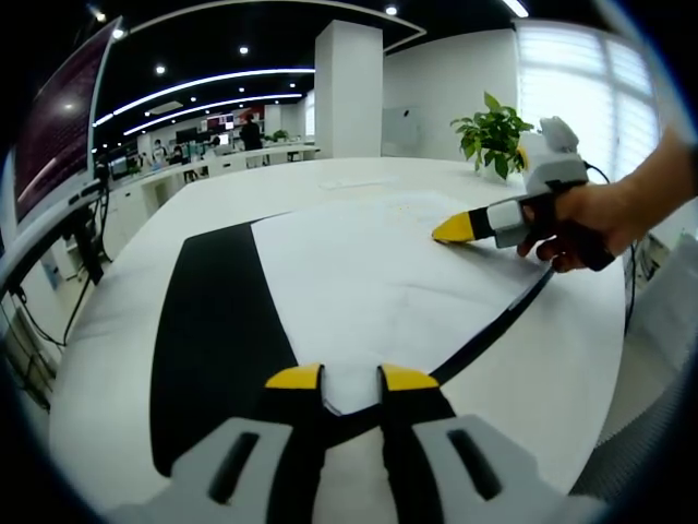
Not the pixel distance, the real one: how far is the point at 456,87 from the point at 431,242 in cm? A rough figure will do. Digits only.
317
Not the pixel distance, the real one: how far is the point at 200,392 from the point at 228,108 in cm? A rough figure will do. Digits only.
771
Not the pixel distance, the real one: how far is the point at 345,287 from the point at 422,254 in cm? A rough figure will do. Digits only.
9
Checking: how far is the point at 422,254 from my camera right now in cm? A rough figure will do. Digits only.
22
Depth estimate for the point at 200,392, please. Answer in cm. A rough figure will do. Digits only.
10
